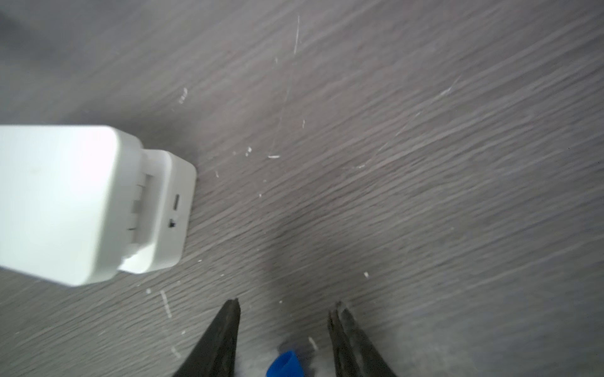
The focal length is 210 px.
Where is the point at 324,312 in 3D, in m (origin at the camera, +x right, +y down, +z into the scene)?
(0.018, 0.061, 0.113)

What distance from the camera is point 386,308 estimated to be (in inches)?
4.15

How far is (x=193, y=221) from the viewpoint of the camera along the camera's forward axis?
0.467 feet

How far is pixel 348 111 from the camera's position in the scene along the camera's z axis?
12.7cm

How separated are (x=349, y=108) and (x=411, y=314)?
108 mm

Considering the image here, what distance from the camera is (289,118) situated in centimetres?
13.6

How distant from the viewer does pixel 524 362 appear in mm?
89

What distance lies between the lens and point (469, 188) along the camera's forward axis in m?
0.104

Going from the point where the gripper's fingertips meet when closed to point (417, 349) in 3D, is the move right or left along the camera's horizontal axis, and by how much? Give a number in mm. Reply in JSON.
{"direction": "right", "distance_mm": 59}

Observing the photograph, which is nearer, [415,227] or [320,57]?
[415,227]

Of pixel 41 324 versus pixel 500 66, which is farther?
pixel 41 324

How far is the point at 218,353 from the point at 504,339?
120 millimetres

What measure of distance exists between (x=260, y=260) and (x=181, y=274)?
0.057 m

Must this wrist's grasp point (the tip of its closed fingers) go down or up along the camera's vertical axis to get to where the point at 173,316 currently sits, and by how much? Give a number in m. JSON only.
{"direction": "down", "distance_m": 0.026}

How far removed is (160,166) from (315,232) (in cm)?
9.5

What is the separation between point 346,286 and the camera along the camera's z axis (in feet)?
0.368

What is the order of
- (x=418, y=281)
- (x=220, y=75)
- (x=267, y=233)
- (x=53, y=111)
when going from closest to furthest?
(x=418, y=281)
(x=267, y=233)
(x=220, y=75)
(x=53, y=111)

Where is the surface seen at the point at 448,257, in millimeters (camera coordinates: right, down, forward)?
(76, 31, 102)

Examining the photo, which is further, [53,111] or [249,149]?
[53,111]

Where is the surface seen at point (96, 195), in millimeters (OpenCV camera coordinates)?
(-87, 2, 94)

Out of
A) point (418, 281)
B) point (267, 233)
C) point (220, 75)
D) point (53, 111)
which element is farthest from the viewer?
point (53, 111)

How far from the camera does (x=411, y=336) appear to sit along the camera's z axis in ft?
0.331

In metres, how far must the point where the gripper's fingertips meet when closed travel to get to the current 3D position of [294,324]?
0.028

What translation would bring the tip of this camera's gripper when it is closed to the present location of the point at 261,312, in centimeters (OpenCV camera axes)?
(-1.8, 1.5, 2.7)

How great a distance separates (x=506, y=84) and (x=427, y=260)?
0.307 ft

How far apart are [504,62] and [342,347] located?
0.152 meters

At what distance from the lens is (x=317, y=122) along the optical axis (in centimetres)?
13.1
